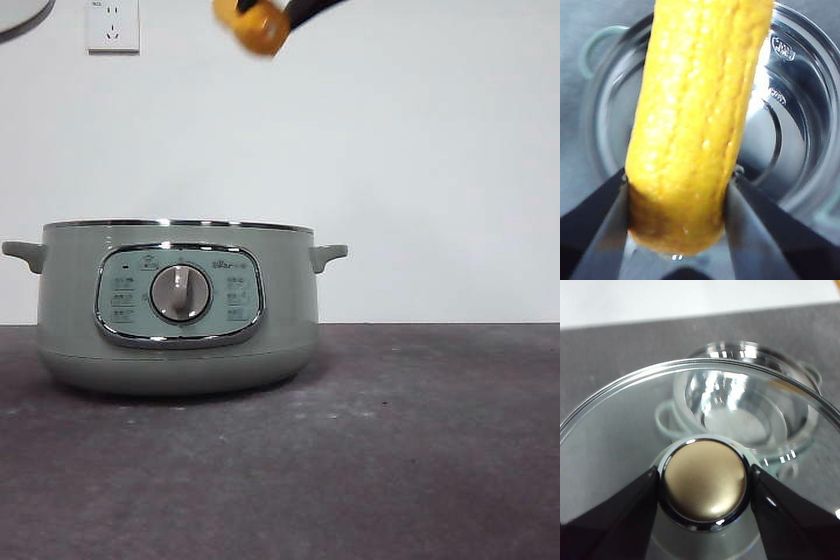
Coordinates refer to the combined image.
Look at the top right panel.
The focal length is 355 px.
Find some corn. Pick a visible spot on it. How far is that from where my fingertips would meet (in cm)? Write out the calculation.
Where the fingertips would meet: at (681, 176), depth: about 13.4 cm
Corn: at (699, 70), depth: about 10.6 cm
Forward = object depth - fingertip depth = 10.6 - 13.4 = -2.8 cm
Right of the fingertips: about 0.5 cm
Down from the fingertips: about -3.7 cm
Straight-line distance = sqrt(forward^2 + right^2 + down^2) = sqrt((-2.8)^2 + 0.5^2 + (-3.7)^2) = 4.7 cm
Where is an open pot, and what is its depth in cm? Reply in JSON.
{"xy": [801, 125], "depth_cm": 37.0}
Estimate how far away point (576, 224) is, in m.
0.088
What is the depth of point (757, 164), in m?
0.395
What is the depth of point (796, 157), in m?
0.383
